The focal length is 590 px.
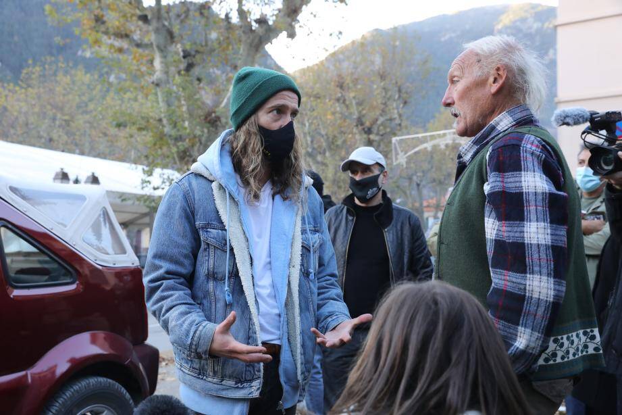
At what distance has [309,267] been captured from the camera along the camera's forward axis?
230 cm

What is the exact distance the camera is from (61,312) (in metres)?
3.56

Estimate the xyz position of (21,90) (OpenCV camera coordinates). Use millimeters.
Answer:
(-18735, -7551, 37938)

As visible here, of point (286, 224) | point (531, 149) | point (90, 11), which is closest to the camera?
point (531, 149)

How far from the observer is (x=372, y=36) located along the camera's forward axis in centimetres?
3719

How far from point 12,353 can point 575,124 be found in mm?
3089

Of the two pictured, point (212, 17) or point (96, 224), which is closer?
point (96, 224)

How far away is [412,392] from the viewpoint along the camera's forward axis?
4.42 ft

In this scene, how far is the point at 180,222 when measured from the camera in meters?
2.09

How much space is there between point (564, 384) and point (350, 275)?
252cm

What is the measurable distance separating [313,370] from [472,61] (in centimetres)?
136

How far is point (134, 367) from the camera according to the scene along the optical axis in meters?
3.98

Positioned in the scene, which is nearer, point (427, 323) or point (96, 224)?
point (427, 323)

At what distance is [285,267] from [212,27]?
38.5ft

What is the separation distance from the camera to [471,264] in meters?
1.91

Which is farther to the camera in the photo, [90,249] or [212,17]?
[212,17]

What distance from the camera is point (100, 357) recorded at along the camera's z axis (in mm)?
3703

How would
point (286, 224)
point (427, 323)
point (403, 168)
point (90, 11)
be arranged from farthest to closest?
point (403, 168), point (90, 11), point (286, 224), point (427, 323)

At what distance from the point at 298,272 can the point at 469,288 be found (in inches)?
25.4

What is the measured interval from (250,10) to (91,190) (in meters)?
8.58

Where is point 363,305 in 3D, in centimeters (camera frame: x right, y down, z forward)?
(38, 71, 423)

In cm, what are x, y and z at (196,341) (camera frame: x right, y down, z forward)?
(-37, 44, 192)

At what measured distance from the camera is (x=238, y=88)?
7.55 ft
